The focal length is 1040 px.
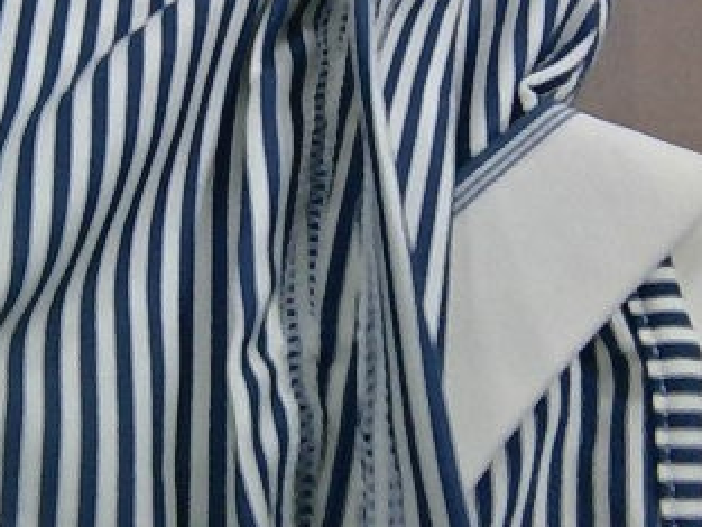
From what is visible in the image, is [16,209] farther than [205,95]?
No

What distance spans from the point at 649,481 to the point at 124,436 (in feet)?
0.33

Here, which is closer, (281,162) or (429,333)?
(429,333)

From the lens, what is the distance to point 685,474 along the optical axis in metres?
0.21

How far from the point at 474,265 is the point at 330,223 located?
0.099 feet

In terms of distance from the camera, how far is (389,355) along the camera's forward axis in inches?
6.83

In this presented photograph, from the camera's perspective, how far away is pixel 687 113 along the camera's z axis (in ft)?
0.82

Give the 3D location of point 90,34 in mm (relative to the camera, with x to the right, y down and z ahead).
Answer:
(-49, -44, 192)

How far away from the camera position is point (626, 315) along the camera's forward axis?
21.7 centimetres

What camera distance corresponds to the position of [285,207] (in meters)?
0.19

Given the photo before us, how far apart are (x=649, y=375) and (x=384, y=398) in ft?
0.21

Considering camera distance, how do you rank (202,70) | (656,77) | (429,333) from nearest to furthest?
(429,333)
(202,70)
(656,77)

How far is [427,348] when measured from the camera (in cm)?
17.0

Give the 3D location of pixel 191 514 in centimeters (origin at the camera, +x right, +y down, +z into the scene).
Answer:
(-2.7, 4.3, 17.6)

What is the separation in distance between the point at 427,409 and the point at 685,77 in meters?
0.13

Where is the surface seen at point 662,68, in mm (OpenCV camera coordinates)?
(72, -45, 251)

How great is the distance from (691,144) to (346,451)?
0.12 metres

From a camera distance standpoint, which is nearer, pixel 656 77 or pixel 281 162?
pixel 281 162

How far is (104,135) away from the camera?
18.0cm

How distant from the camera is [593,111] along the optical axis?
0.24m

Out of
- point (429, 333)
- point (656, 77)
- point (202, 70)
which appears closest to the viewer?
point (429, 333)

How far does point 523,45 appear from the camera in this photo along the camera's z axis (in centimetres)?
22.0
